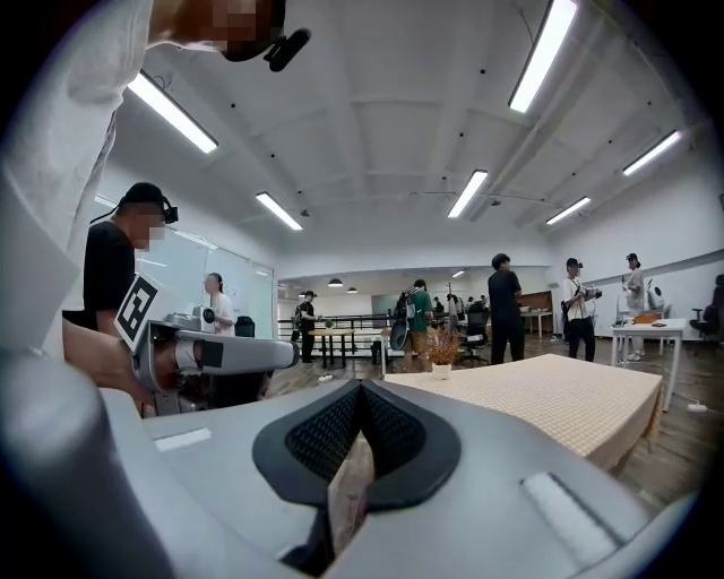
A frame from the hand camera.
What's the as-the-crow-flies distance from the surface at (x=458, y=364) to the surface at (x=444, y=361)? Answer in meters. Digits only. 2.84
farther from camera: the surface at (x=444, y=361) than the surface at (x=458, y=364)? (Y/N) N.
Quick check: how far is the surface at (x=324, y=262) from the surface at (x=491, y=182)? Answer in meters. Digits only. 4.28
